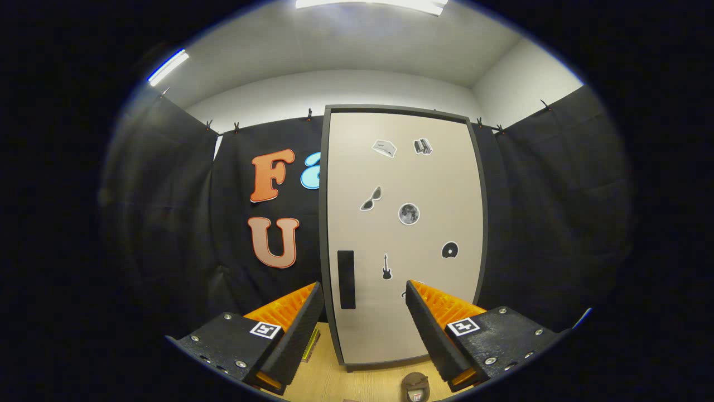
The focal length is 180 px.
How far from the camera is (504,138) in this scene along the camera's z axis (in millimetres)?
902

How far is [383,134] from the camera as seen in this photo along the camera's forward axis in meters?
0.368

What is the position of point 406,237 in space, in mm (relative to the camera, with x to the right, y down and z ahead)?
(88, 66, 350)

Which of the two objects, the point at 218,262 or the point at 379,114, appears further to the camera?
the point at 218,262

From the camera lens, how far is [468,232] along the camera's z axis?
1.173 feet

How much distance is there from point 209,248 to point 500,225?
175.5 centimetres

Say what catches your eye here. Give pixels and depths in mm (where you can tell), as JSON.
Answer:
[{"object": "tall beige shoe cabinet door", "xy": [404, 234], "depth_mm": 350}, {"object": "pale wooden floor", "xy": [340, 385]}]

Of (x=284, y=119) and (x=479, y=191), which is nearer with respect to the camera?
(x=479, y=191)

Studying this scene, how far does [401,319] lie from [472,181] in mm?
400

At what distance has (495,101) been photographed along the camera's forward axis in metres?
1.199

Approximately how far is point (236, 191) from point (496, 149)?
1716mm

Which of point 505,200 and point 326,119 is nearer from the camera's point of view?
point 326,119

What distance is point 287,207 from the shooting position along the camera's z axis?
0.896 meters

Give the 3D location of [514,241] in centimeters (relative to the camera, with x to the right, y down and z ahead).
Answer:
(92.5, 23.0, 80.2)

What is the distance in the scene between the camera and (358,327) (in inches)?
12.92

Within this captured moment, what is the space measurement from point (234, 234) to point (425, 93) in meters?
2.198

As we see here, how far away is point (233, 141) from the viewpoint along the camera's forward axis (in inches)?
39.34

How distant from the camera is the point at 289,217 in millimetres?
885
